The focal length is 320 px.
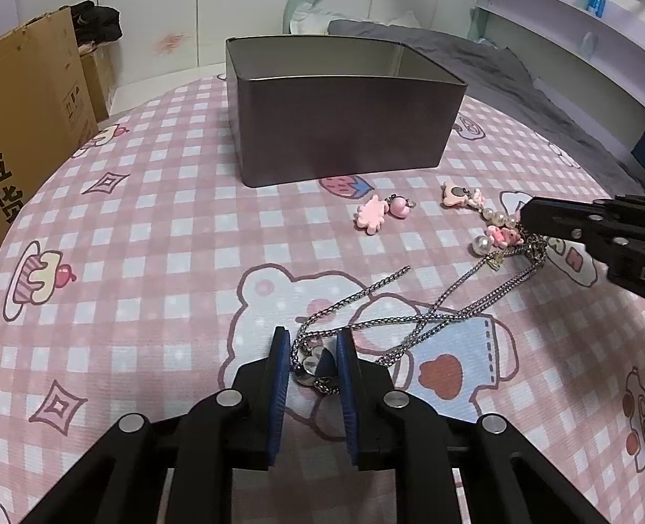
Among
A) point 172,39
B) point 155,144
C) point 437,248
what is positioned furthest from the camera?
point 172,39

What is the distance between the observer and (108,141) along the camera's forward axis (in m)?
0.204

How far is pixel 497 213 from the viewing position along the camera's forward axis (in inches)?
7.65

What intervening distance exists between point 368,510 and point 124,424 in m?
0.085

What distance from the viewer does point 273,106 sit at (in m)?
0.145

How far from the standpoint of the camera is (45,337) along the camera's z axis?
108 mm

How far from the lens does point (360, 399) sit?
0.262 ft

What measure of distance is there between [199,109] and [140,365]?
0.214 metres

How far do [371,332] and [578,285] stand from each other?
6.02 inches

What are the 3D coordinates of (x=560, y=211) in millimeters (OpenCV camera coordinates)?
(129, -27, 138)

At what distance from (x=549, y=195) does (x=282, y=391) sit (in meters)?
0.263

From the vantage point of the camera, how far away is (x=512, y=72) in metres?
1.147

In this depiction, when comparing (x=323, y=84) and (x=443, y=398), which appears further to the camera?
(x=323, y=84)

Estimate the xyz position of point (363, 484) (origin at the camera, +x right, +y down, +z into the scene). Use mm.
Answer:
(15, 79, 94)

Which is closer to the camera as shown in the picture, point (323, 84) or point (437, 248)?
point (323, 84)

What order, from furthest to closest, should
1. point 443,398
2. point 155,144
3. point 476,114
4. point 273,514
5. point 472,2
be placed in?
point 472,2 > point 476,114 > point 155,144 > point 443,398 > point 273,514

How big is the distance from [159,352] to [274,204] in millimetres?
99

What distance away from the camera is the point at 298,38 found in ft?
0.638

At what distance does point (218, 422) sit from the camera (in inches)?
2.60

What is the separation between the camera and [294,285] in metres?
0.144

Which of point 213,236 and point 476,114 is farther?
point 476,114

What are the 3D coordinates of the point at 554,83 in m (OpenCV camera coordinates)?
(1.193, -0.896, 1.134)

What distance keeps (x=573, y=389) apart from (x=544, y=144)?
0.297 metres
